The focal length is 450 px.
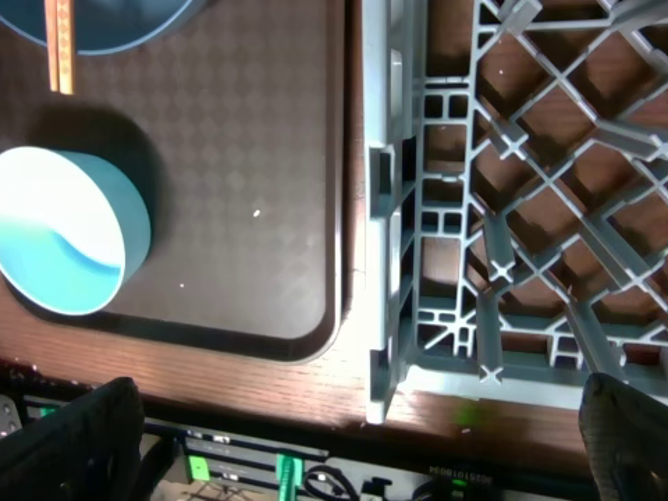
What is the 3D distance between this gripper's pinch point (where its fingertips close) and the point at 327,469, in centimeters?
29.1

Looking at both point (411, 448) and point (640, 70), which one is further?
point (411, 448)

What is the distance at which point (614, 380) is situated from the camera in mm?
85

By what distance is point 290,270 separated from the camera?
0.324 metres

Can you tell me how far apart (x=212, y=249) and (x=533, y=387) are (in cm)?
23.8

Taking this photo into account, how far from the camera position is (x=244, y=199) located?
31.5cm

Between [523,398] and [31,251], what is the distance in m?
0.369

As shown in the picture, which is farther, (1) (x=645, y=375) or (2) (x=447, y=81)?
(1) (x=645, y=375)

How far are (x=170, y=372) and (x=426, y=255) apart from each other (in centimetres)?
24.9

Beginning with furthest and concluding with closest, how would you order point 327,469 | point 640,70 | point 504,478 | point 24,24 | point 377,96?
point 327,469
point 504,478
point 24,24
point 640,70
point 377,96

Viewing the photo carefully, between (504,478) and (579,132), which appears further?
(504,478)

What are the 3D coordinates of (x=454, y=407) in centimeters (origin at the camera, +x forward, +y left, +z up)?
(32.9, -8.9, -11.5)

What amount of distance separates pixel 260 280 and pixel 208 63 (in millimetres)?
151

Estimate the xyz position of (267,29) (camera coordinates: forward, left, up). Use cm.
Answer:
(27.3, 4.0, 13.3)

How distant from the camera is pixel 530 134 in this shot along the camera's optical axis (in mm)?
252

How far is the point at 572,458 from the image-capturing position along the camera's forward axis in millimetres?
317

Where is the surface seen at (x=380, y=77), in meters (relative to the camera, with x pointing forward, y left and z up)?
(0.172, -0.018, 0.067)

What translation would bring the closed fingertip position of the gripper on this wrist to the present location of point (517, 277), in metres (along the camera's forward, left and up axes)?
(0.173, -0.107, 0.018)

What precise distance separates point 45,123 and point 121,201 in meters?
0.097

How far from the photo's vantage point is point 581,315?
0.822 feet

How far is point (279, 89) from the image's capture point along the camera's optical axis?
28.3cm

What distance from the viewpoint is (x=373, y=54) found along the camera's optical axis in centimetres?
17.0

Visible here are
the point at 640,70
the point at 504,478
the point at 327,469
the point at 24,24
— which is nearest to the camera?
the point at 640,70

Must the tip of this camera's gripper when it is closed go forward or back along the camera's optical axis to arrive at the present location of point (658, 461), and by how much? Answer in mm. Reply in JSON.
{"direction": "back", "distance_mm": 24}

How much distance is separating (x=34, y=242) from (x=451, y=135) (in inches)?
12.57

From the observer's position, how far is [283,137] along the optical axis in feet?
0.960

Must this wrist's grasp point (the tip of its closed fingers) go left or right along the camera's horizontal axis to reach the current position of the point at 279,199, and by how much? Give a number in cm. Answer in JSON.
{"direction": "left", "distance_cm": 4.0}
